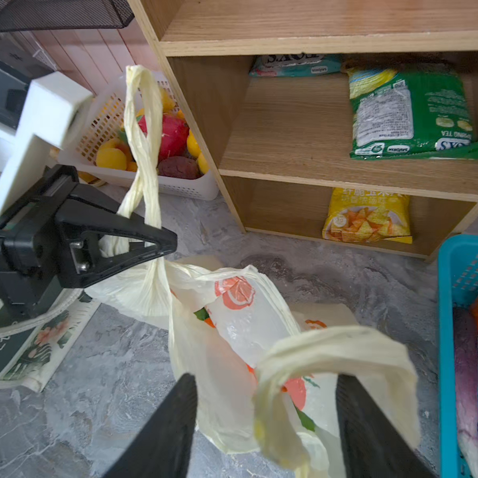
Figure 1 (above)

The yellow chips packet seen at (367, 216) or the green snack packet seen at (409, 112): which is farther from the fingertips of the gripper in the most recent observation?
The yellow chips packet.
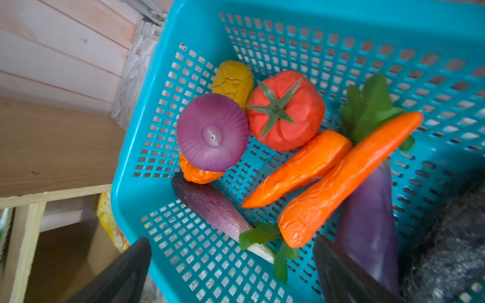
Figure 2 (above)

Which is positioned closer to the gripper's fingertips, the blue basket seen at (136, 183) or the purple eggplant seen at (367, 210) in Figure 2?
The purple eggplant.
